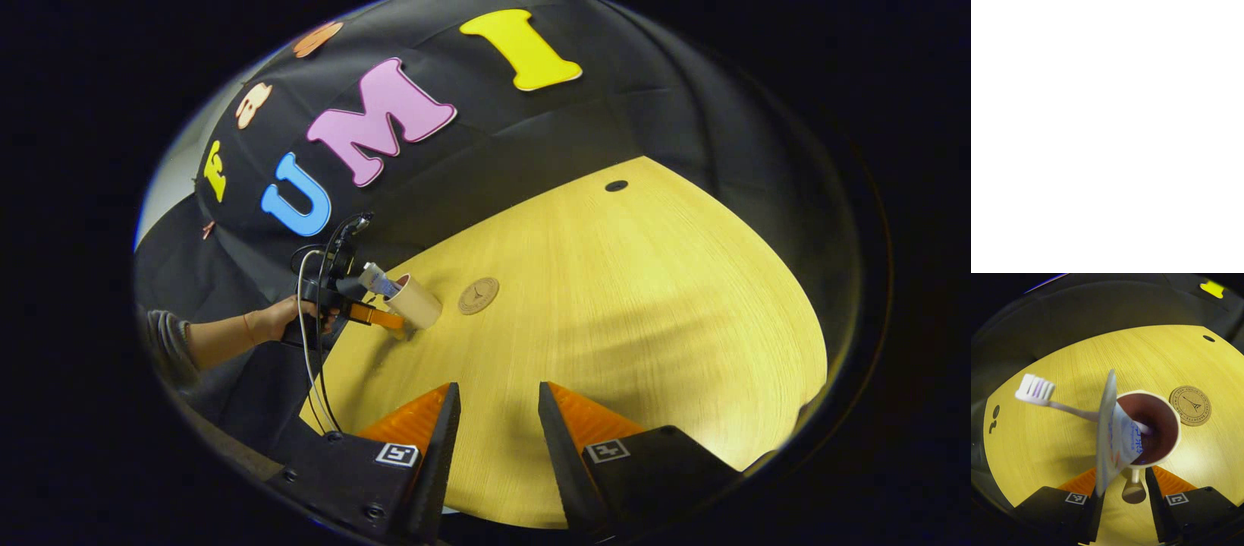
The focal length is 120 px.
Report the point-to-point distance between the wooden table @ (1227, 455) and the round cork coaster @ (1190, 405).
5.7 in.
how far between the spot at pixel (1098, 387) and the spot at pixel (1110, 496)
9.1 in.
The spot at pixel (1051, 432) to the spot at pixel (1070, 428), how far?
1.7 in.
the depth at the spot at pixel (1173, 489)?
2.8 in.
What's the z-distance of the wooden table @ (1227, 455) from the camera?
5.1 in.
